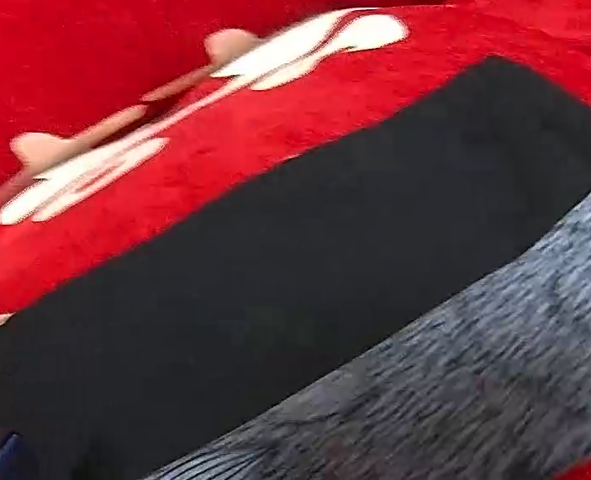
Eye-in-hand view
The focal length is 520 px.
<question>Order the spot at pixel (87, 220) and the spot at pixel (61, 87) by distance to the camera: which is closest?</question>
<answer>spot at pixel (87, 220)</answer>
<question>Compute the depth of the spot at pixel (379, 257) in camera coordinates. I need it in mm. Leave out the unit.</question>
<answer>133</answer>
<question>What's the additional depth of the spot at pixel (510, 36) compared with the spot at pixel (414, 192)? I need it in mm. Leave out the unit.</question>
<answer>134</answer>
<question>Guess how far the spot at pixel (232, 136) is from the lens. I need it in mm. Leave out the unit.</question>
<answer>310</answer>
